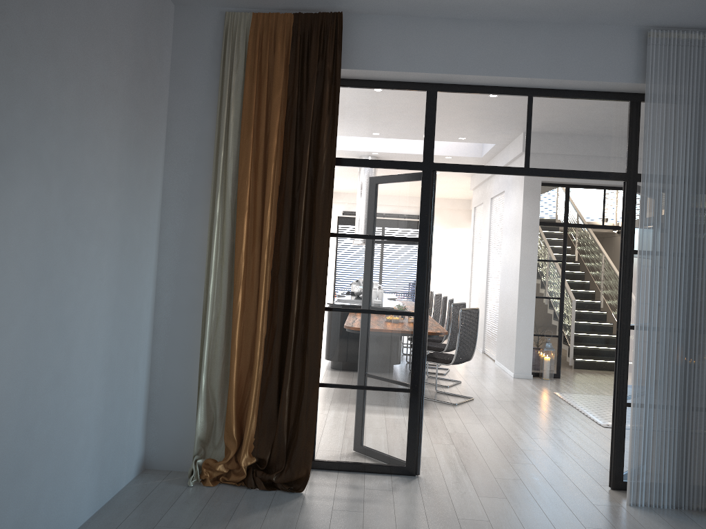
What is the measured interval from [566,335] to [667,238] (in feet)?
20.3

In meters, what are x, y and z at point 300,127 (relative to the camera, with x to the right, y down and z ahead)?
(-0.34, -0.79, 3.97)

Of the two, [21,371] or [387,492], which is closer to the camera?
[21,371]

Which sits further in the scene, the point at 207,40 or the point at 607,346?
the point at 607,346

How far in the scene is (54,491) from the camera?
2844 millimetres

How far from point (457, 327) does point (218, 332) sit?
167 inches

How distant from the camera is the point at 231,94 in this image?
3997 millimetres

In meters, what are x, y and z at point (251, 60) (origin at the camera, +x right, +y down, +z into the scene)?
(-0.66, -1.24, 4.01)

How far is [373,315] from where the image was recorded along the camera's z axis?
4207 mm

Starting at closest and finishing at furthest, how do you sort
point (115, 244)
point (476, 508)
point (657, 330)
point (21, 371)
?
point (21, 371)
point (115, 244)
point (476, 508)
point (657, 330)

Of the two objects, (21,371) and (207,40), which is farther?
(207,40)

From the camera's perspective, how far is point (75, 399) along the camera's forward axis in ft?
9.83

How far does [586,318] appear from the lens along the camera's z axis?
34.7 ft

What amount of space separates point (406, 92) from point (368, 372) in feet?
6.42

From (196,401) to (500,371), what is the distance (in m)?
5.75

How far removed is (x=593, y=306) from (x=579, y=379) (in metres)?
2.80

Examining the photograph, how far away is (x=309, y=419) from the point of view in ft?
12.3

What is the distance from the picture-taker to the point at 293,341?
12.6 ft

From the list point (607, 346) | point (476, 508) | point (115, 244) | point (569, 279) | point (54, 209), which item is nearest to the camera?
point (54, 209)

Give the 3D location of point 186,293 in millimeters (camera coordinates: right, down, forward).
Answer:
(-1097, 294, 4027)

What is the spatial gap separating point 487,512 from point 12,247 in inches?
114

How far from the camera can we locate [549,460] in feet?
15.4

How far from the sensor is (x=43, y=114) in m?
2.56
